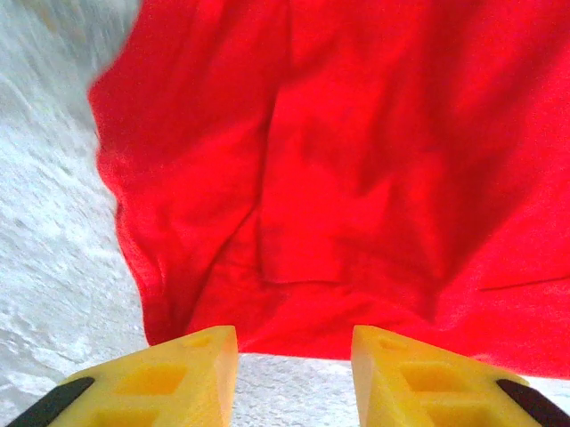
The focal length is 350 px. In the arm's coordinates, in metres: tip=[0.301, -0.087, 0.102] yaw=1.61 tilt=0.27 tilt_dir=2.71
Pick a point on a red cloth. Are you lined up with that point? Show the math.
Red cloth: at (323, 166)
Where the gripper would land: (275, 261)
Offset right in the picture ≈ 0.022 m
Offset up in the picture ≈ 0.042 m
Picture right, in the arm's axes = (cos(yaw), sin(yaw)) = (cos(1.61), sin(1.61)) = (-0.039, 0.999)
Picture up, in the arm's axes = (-sin(yaw), cos(yaw)) = (-0.999, -0.039)
Move = offset right × picture right + offset up × picture up = 0.022 × (-0.039, 0.999) + 0.042 × (-0.999, -0.039) = (-0.043, 0.020) m
New position = tip + move = (0.301, -0.087) + (-0.043, 0.020) = (0.258, -0.067) m
Distance to move = √((-0.043)² + 0.020²) = 0.047 m
Lined up (within 0.02 m)? 0.047 ≥ 0.02, so no
